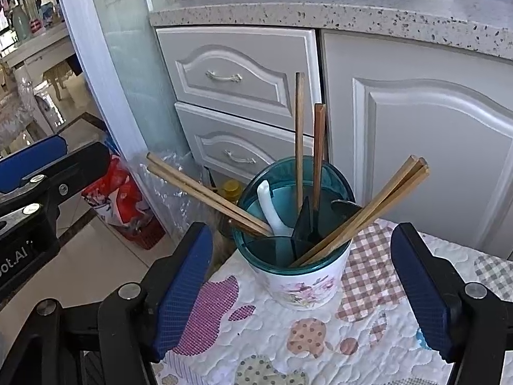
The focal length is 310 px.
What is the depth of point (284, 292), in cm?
29.0
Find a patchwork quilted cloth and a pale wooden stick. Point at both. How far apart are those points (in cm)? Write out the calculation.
Patchwork quilted cloth: at (348, 372), depth ≈ 26.4 cm
Pale wooden stick: at (298, 78), depth ≈ 30.6 cm
Offset in the image plane ≈ 31.1 cm
Depth offset = 30.6 − 26.4 = 4.2 cm
Distance = √(offset in the image plane² + depth offset²) = √(31.1² + 4.2²) = 31.4 cm
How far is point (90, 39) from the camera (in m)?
0.578
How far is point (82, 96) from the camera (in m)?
2.442
